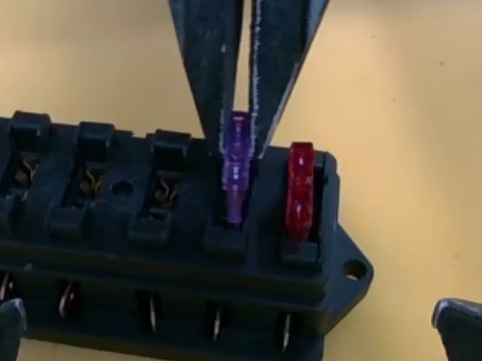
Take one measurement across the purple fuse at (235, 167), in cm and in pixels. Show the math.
True size ≈ 2.1 cm
Opposite edges: (233, 223), (239, 111)
Size in pixels = √((239 − 233)² + (223 − 111)²) = 112 px
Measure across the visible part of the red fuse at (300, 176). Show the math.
True size ≈ 2.0 cm
Opposite edges: (300, 142), (300, 240)
Size in pixels = 240 − 142 = 98 px
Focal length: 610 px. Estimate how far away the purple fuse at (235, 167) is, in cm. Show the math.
Depth = focal length × true size ÷ size in pixels = 610 × 2.1 ÷ 112 = 11.4 cm
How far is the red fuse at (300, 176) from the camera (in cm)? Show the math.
Depth = focal length × true size ÷ size in pixels = 610 × 2.0 ÷ 98 = 12.4 cm
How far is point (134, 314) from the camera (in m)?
0.13
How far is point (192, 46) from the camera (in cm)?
11.0
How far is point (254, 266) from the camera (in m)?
0.12
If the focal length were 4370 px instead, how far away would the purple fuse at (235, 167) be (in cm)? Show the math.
Depth = focal length × true size ÷ size in pixels = 4370 × 2.1 ÷ 112 = 81.9 cm
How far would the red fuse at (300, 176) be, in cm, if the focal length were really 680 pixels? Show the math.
Depth = focal length × true size ÷ size in pixels = 680 × 2.0 ÷ 98 = 13.9 cm
